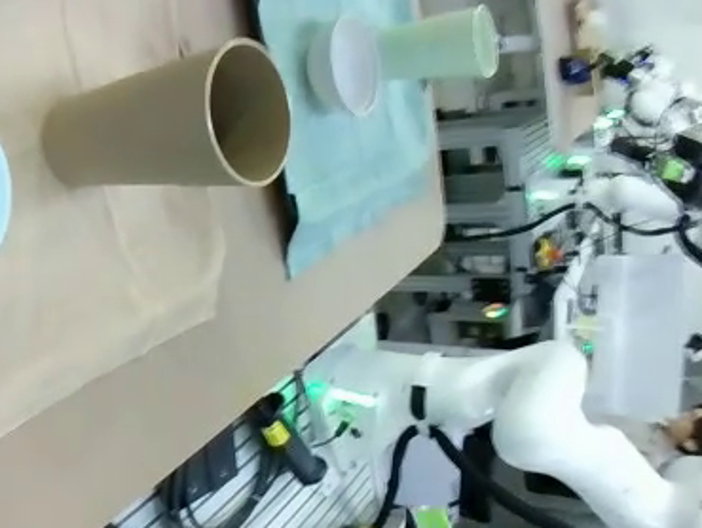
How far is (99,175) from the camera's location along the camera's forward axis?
43.5cm

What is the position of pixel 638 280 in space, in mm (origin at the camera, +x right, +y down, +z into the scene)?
(1086, 51, 2450)

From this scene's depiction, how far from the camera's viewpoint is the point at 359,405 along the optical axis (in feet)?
3.45

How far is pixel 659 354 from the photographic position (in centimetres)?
229.8

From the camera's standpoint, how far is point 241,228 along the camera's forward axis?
0.66 meters

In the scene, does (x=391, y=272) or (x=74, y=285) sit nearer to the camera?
(x=74, y=285)

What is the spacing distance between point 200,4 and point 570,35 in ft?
7.33

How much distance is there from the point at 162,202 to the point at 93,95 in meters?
0.14

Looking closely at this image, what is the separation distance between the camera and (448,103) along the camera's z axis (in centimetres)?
367.4

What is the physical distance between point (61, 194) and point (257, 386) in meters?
0.31

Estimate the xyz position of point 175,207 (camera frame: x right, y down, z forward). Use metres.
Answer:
(-0.143, -0.047, 0.551)

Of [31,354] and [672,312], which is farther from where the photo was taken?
[672,312]

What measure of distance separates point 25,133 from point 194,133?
15.2 cm

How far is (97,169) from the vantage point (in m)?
0.43

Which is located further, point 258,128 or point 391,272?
point 391,272

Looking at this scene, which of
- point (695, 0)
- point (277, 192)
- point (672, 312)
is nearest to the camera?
point (277, 192)

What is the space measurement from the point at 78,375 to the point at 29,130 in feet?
0.61

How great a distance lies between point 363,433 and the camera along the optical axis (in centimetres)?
108.7

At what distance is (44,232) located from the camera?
0.45 m

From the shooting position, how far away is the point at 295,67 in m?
0.73

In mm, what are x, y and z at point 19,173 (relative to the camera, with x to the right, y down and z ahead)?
(-223, -64, 427)

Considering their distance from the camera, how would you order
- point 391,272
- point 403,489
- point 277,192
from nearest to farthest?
point 277,192, point 391,272, point 403,489

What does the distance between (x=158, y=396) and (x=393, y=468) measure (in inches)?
30.20
